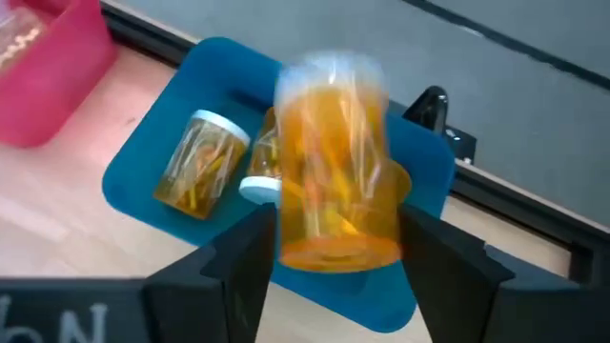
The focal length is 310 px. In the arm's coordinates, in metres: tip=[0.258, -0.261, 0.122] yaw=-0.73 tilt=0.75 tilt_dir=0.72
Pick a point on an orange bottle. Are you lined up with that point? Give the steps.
Orange bottle: pixel (335, 167)
Going straight down, the gripper lands at: (334, 224)
Gap right in the picture ≈ -0.004 m
Gap up in the picture ≈ 0.013 m
Picture right, in the arm's axes = (cos(yaw), sin(yaw)) = (cos(-0.73), sin(-0.73)) = (0.745, -0.667)
Picture up, in the arm's axes = (-sin(yaw), cos(yaw)) = (0.667, 0.745)
Move = gap right * picture right + gap up * picture up = -0.004 * (0.745, -0.667) + 0.013 * (0.667, 0.745) = (0.006, 0.012) m
New position = tip + move = (0.258, -0.261) + (0.006, 0.012) = (0.264, -0.249) m
Distance to move = sqrt(0.006^2 + 0.012^2) = 0.013 m
Lined up (within 0.02 m)? 0.013 < 0.02, so yes
